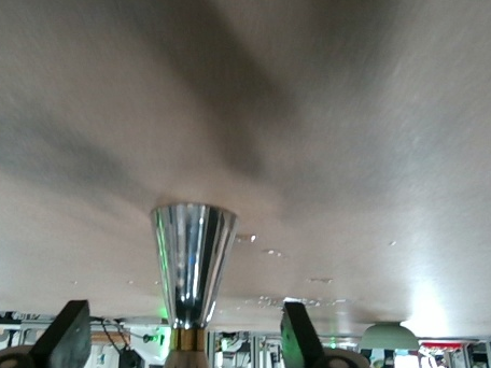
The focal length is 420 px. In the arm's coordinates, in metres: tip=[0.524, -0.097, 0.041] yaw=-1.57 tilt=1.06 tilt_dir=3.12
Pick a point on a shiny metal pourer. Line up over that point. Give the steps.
Shiny metal pourer: pixel (194, 232)
Where the gripper would land: (185, 333)
Offset right in the picture: about 0.003 m
Offset up in the picture: about 0.005 m
Picture right, in the arm's axes = (cos(yaw), sin(yaw)) = (cos(-1.57), sin(-1.57)) = (0.001, -1.000)
Picture up, in the arm's axes = (-sin(yaw), cos(yaw)) = (1.000, 0.001)
Move = offset right * picture right + offset up * picture up = 0.003 * (0.001, -1.000) + 0.005 * (1.000, 0.001) = (0.005, -0.003) m
Goal = tip + move = (0.524, -0.097) + (0.005, -0.003) = (0.529, -0.100) m
Length of the move = sqrt(0.005^2 + (-0.003)^2) = 0.006 m
Lined up before moving (within 0.02 m)? 0.006 < 0.02, so yes
